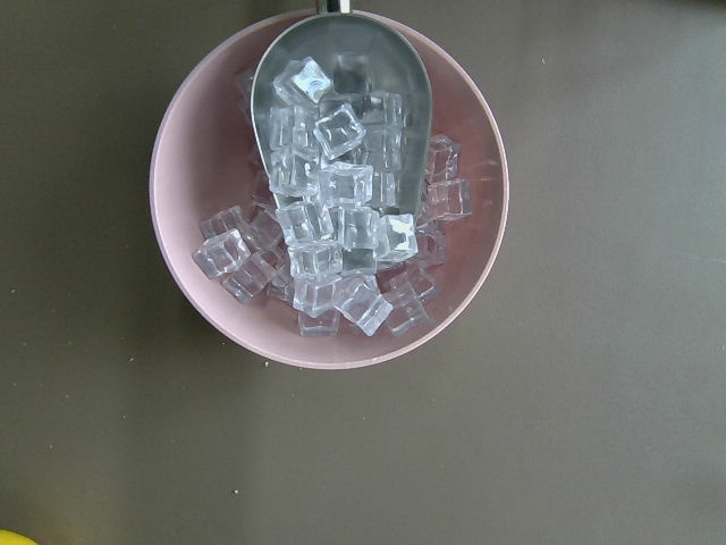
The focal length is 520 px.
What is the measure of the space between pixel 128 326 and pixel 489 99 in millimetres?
312

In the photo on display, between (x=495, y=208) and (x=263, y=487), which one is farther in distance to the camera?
(x=263, y=487)

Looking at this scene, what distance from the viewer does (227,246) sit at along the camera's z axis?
1.050 feet

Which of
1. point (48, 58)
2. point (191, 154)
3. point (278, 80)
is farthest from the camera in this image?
point (48, 58)

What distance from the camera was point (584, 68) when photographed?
0.389 m

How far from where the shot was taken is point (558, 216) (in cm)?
39.4

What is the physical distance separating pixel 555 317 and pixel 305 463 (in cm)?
21.8

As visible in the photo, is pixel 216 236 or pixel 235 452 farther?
pixel 235 452

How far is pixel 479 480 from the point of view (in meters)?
0.401

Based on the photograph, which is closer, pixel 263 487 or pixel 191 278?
pixel 191 278

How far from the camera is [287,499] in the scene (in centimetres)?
39.4

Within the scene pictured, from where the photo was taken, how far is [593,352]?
1.313 ft

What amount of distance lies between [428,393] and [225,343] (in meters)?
0.156

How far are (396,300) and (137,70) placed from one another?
9.75 inches

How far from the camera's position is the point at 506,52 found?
385 mm

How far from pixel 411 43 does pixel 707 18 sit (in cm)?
26.3

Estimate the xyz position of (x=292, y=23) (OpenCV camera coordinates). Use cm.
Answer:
(-3.9, -13.4, 28.4)

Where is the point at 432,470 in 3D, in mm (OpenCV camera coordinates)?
(52, 152, 399)

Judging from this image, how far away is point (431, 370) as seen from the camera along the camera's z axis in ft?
1.295

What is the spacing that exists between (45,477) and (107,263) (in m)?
0.164

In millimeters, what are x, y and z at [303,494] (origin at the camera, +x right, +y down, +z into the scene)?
(-46, 168, 394)

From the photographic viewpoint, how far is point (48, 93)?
0.370m

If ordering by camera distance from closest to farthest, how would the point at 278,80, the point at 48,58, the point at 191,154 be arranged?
the point at 278,80, the point at 191,154, the point at 48,58
